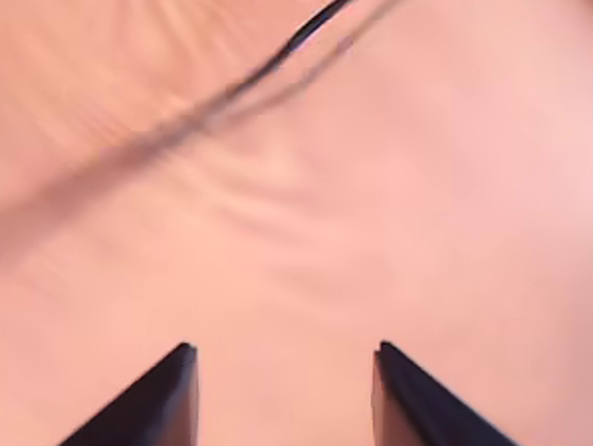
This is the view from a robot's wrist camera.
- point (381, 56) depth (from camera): 33 cm
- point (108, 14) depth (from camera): 35 cm
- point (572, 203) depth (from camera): 30 cm
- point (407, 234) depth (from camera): 30 cm
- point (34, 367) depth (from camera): 30 cm
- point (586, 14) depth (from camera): 33 cm
